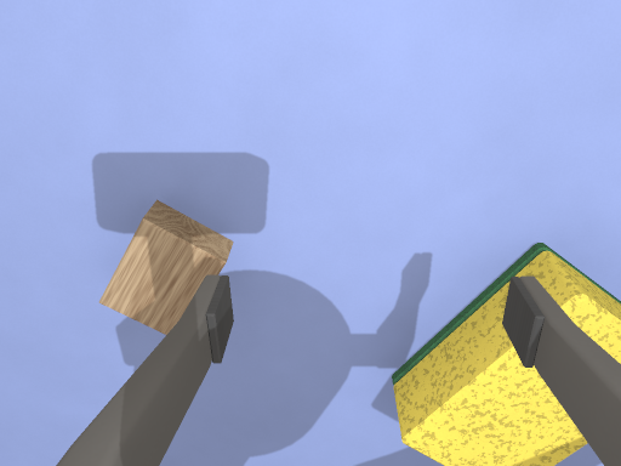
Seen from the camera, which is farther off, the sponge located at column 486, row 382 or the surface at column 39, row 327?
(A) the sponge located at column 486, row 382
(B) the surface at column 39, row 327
B
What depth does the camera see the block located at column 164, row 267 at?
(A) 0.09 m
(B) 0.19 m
B
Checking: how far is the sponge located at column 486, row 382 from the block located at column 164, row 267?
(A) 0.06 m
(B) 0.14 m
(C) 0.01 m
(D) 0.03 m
B
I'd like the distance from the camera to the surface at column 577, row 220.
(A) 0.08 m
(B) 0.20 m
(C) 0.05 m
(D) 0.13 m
B
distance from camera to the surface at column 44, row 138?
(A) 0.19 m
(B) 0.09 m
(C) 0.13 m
A
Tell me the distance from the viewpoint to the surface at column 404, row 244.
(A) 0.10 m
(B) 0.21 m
B
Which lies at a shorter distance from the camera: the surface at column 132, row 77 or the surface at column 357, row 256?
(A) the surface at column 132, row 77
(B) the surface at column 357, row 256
A
